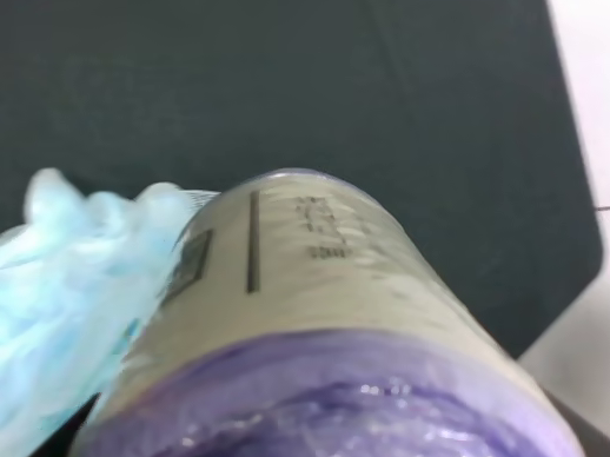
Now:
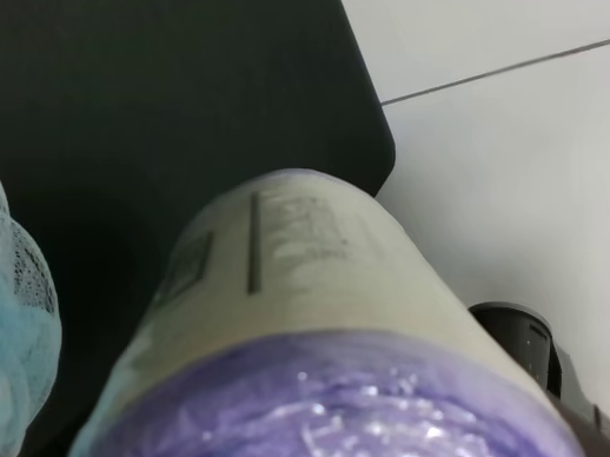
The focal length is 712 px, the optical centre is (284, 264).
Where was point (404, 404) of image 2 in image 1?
moved
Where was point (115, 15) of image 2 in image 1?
[346, 109]
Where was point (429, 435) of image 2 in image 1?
moved
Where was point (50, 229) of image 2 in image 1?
hidden
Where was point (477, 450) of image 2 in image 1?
moved
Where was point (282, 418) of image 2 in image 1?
moved
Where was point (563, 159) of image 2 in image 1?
out of view
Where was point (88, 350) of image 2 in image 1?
hidden
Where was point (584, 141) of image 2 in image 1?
out of view
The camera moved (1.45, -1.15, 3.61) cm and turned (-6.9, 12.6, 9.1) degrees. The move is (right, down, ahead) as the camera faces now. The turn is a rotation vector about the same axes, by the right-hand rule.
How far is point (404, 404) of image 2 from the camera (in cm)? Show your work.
Same point in image 1: it moved, so can't triangulate
Depth by eye ≈ 6.9 cm
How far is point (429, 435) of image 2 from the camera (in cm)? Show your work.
Same point in image 1: it moved, so can't triangulate
Depth by eye ≈ 6.9 cm
